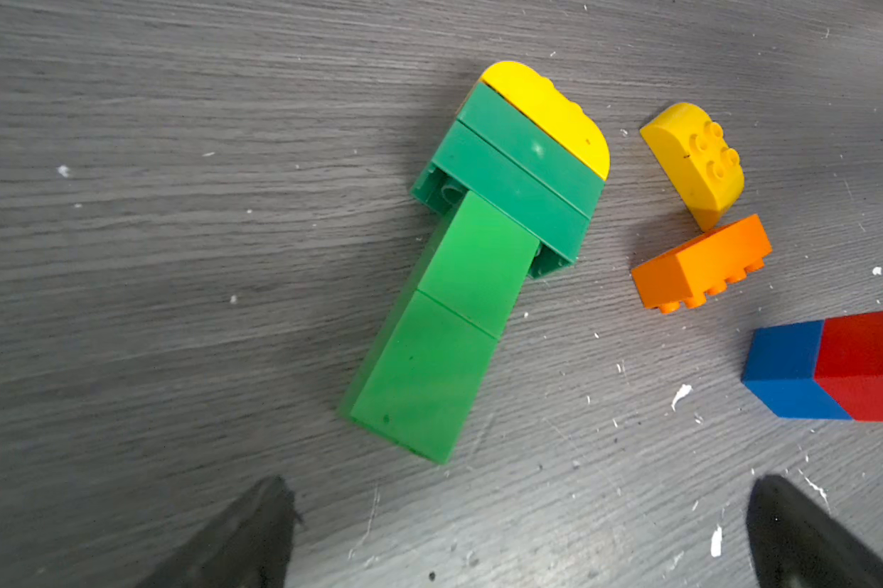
How far ahead of the fingertips, along the approach axis, is the blue brick at x=781, y=361? [mm]
Close to 119 mm.
Is the gripper pointing at the yellow rounded brick at x=692, y=151 tightly enough, meaning within 50 mm?
no
In a straight line, how far is the orange brick at x=692, y=273 from the fingertips? [mm]
Roughly 136 mm.
